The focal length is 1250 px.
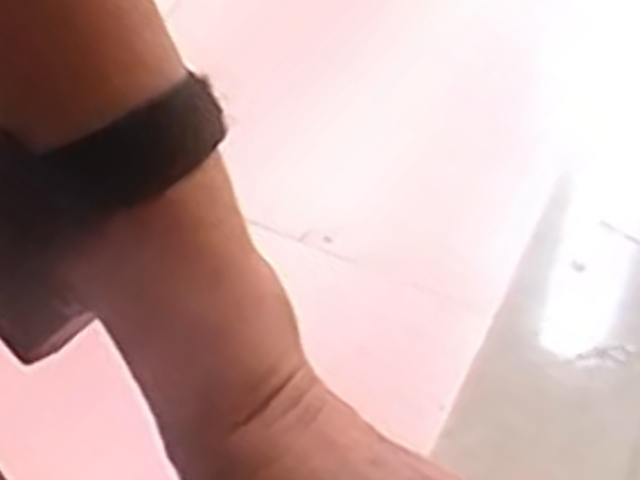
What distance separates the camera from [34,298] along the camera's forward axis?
38.5cm

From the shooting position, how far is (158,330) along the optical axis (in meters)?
0.359

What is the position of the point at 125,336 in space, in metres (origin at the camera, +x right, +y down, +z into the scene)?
(-0.054, 0.027, 0.362)

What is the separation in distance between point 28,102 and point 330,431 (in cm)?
12.7

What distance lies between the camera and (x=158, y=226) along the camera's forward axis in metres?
0.345

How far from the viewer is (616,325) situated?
49.3 centimetres

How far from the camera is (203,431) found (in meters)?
0.365

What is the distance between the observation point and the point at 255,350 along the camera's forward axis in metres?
0.363

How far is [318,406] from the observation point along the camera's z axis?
1.250ft

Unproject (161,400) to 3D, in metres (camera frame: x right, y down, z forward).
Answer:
(-0.044, 0.045, 0.364)

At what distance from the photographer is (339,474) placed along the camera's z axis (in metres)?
0.368

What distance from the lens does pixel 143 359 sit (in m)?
0.362

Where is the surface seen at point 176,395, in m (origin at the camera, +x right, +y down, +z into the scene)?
(-0.040, 0.044, 0.363)
